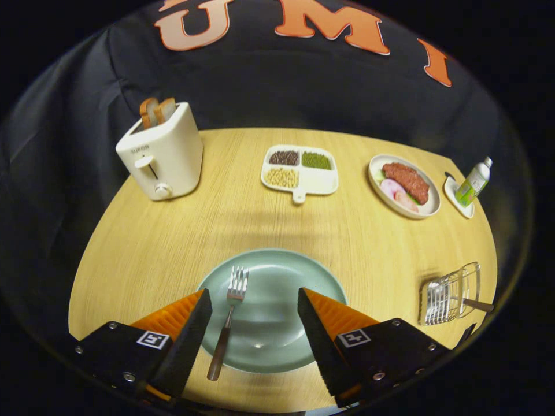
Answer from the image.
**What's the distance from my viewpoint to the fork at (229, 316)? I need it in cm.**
21.2 cm

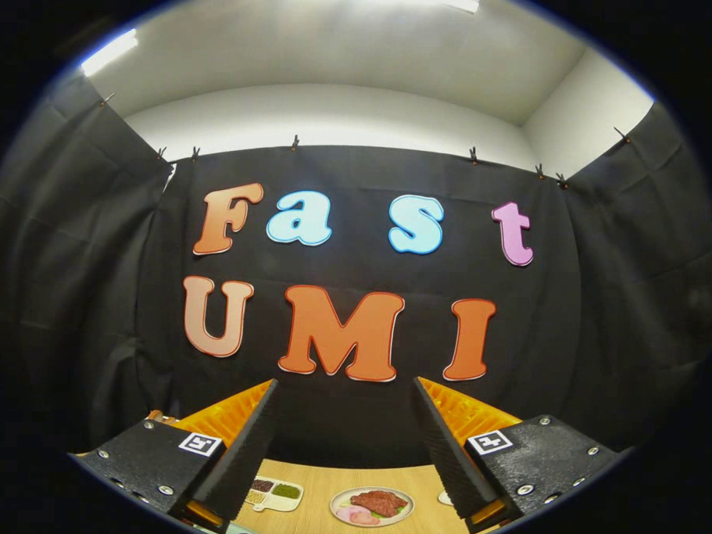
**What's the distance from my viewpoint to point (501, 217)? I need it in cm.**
80.7 cm

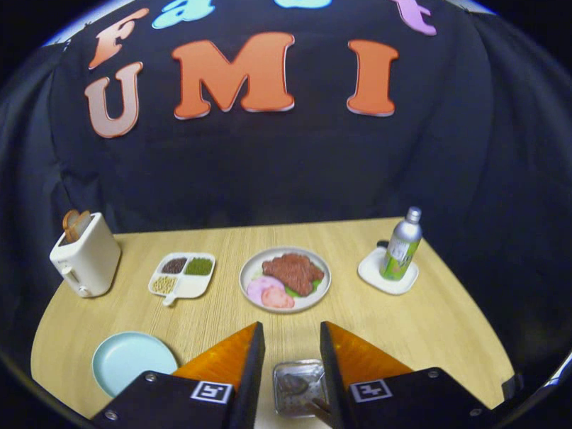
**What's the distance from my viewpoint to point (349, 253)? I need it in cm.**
60.6 cm

